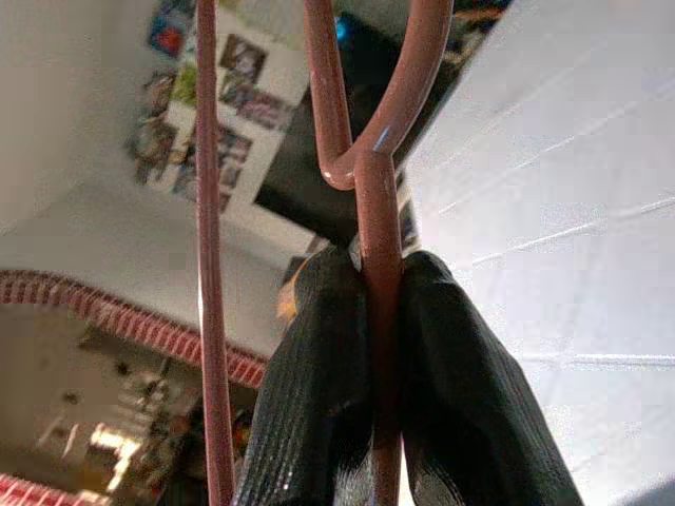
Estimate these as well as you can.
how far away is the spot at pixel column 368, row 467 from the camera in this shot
2.6 in
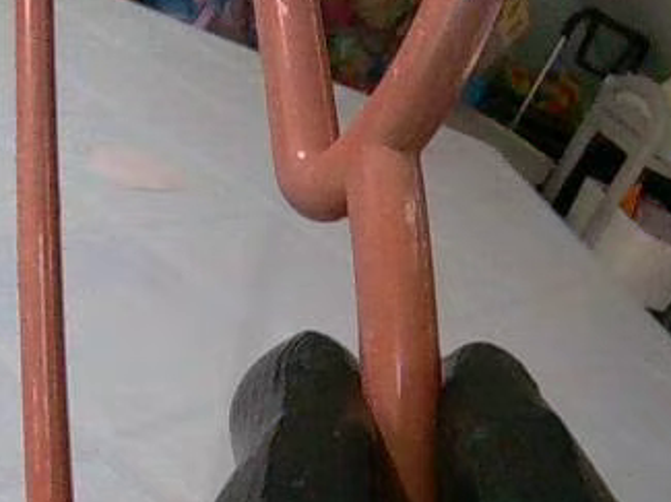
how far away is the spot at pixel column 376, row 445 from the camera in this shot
3.0 in
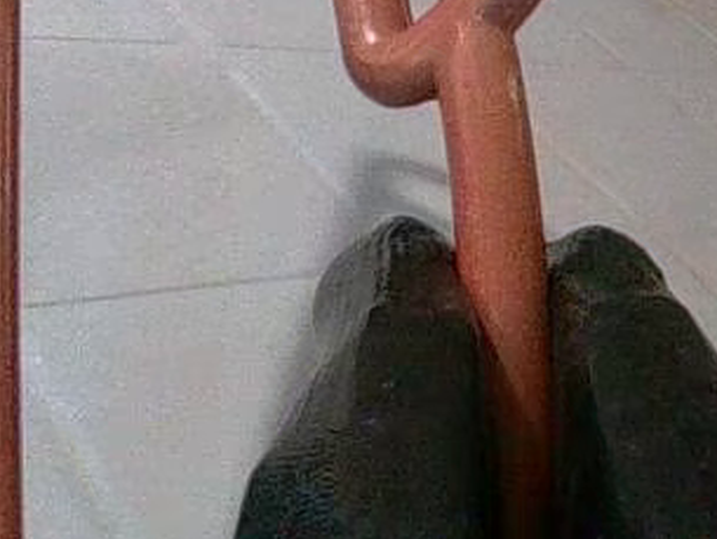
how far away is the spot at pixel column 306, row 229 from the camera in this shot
11.1 in
